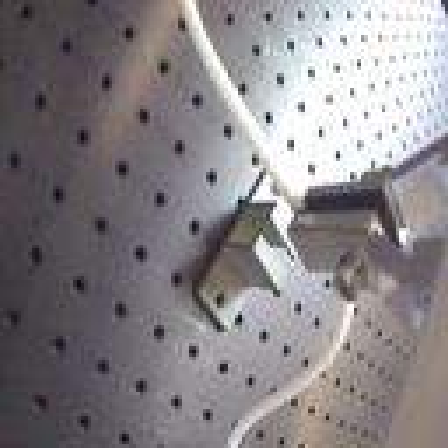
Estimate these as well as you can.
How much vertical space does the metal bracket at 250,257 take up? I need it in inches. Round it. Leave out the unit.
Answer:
1
